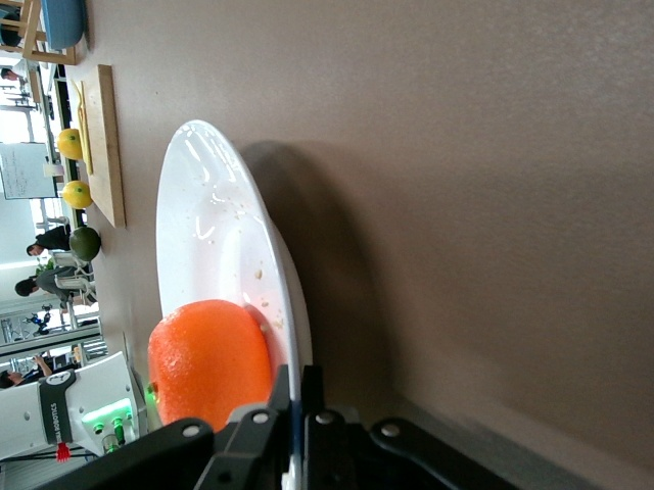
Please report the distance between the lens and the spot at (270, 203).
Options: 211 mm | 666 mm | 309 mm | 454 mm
211 mm
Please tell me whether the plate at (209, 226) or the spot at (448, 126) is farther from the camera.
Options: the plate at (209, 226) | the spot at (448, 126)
the plate at (209, 226)
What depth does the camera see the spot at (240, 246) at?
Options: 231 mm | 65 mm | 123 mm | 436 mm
231 mm
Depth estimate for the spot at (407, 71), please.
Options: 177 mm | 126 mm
126 mm
